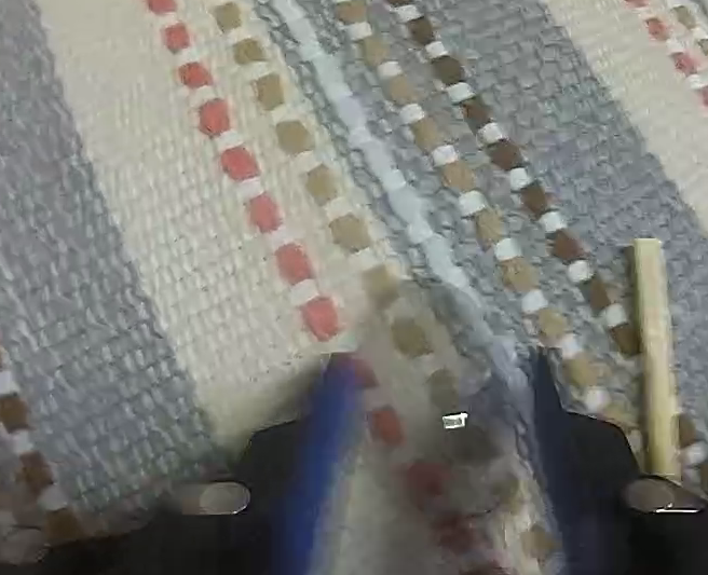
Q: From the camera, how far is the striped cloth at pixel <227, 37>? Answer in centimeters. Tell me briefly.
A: The camera is separated from the striped cloth at pixel <227, 37> by 15.3cm.
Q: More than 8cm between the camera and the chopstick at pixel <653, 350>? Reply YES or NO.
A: YES
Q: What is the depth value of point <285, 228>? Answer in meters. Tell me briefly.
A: Point <285, 228> sits 0.142m from the camera.
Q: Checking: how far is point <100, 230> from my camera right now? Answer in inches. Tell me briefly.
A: Measured from the camera, point <100, 230> is 5.4in away.
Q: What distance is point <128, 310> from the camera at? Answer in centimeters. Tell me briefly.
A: Looking through the camera, point <128, 310> is about 13.4cm away.
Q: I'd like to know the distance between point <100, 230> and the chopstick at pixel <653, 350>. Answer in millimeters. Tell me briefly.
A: Point <100, 230> and the chopstick at pixel <653, 350> sit about 125mm from each other.
